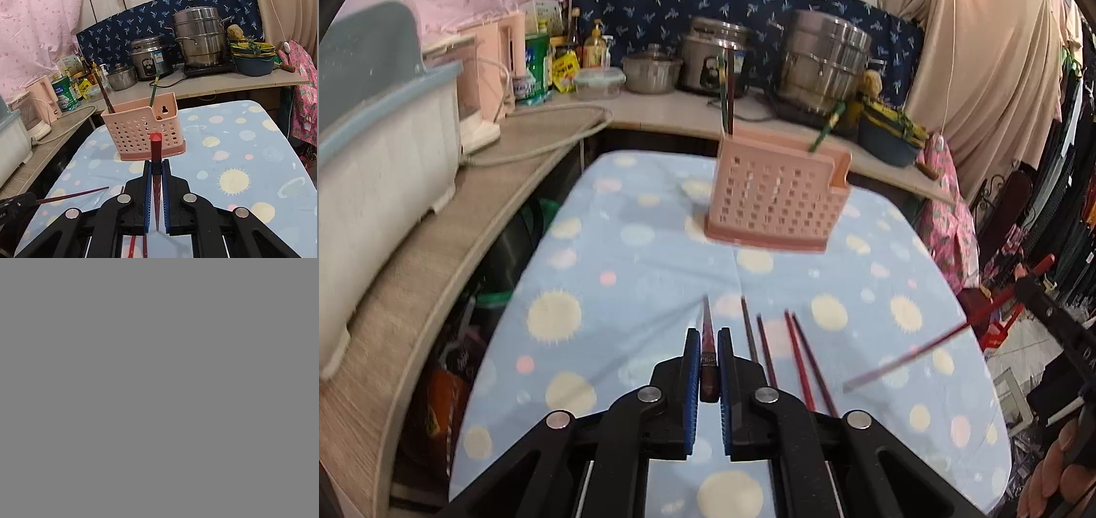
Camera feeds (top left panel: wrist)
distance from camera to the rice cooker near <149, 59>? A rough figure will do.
91 cm
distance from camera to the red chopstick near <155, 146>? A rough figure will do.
11 cm
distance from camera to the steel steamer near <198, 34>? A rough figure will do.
71 cm
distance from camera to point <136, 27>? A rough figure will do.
105 cm
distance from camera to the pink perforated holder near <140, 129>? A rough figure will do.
40 cm
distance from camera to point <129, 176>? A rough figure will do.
40 cm
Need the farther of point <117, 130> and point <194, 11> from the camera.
Point <194, 11>
